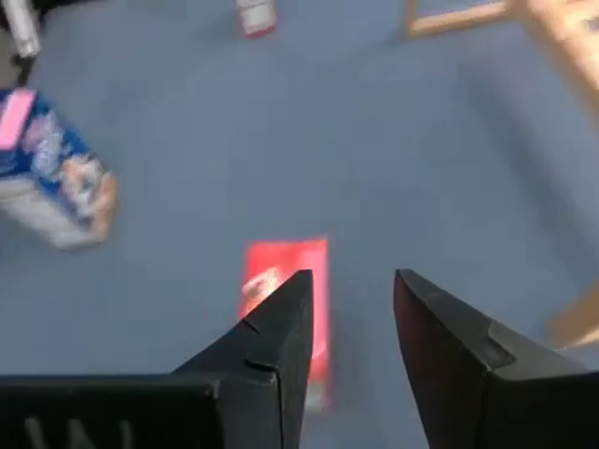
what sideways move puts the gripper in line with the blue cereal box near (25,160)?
Left 8.7 inches.
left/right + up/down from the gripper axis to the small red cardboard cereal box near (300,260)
Left 0.9 inches; down 1.9 inches.
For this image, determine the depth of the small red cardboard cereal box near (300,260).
Around 9.3 inches.
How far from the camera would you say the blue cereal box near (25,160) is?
Around 11.2 inches.
